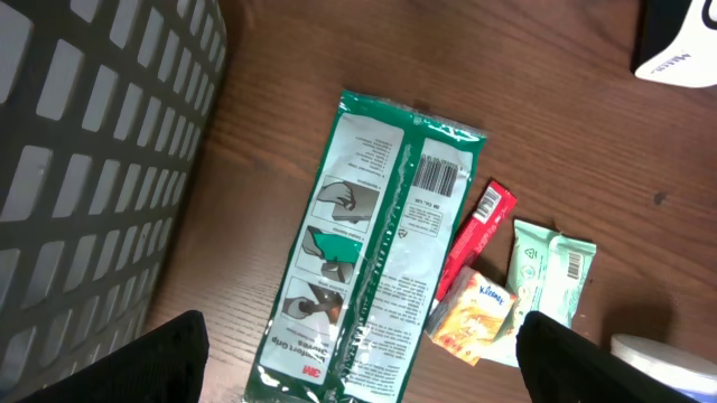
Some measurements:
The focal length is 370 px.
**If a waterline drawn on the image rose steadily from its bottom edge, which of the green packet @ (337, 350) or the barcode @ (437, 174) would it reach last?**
the barcode

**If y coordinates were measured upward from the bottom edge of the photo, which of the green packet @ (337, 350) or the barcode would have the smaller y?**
the green packet

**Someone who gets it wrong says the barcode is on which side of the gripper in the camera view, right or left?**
left

